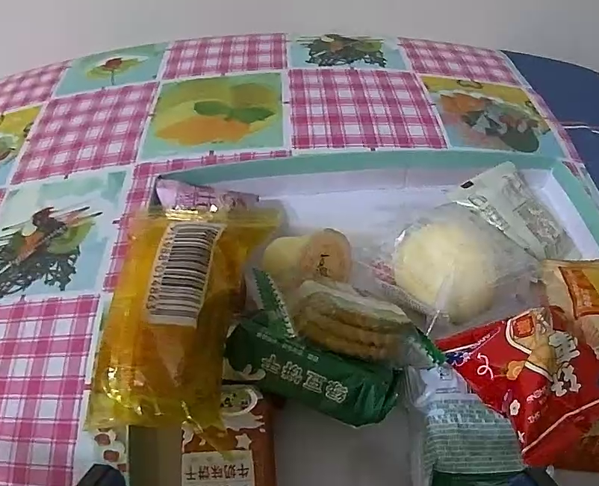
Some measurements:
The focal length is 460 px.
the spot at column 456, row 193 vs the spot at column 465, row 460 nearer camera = The spot at column 465, row 460.
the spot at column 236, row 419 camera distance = 7.1 inches.
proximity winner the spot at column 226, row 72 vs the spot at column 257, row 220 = The spot at column 257, row 220.
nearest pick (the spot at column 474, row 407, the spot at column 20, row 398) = The spot at column 474, row 407.
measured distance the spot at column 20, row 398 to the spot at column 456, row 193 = 11.4 inches.
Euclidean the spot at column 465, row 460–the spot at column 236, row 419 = 3.9 inches.
